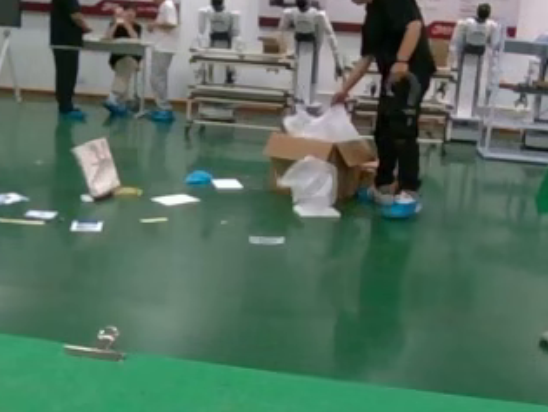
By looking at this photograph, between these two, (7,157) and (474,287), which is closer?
(474,287)

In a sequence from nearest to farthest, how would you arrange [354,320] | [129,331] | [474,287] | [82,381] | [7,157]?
1. [82,381]
2. [129,331]
3. [354,320]
4. [474,287]
5. [7,157]

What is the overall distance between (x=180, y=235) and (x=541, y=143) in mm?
3980

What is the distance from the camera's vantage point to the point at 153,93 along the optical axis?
21.578 ft

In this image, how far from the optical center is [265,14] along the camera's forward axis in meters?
6.62

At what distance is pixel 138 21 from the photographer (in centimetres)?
650.5

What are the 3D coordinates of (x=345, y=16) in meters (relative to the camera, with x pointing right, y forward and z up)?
(0.687, 6.541, 1.827)

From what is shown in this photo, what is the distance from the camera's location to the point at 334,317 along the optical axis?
286.7 cm

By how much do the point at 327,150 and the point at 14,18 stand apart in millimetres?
3979

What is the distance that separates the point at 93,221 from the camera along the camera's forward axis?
12.253 ft

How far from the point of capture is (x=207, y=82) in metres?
6.36

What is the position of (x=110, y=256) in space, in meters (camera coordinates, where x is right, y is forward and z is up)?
(-0.790, 3.311, -0.243)

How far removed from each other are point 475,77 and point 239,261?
12.388 ft

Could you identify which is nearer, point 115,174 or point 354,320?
point 354,320

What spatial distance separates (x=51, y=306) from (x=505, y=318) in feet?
6.27

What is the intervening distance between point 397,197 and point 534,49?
257.0 centimetres

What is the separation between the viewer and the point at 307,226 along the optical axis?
3.91m

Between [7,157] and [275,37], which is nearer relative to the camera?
[7,157]

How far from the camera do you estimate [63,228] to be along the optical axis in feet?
11.88

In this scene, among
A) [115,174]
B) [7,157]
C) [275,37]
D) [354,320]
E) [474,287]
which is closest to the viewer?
[354,320]

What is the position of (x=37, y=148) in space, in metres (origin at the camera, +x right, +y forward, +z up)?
(-1.795, 5.179, 0.437)

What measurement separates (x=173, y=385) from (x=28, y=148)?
15.681 feet

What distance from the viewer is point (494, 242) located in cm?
385.0
